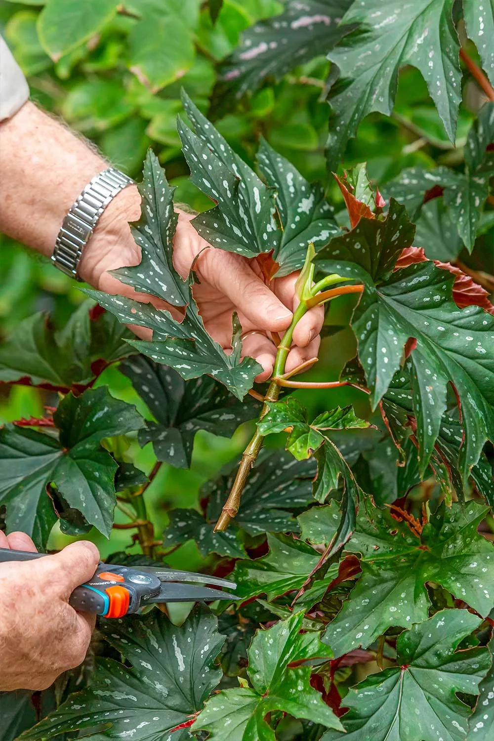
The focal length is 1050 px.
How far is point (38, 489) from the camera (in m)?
0.609
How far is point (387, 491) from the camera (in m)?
0.712
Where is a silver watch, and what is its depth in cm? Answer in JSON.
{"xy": [85, 218], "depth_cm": 69.0}
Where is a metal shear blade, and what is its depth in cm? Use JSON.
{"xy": [185, 576], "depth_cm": 57.0}
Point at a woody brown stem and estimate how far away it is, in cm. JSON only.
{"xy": [244, 467], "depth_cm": 56.4}
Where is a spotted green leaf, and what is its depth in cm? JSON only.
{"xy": [165, 327], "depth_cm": 56.4}
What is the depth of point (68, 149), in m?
0.720
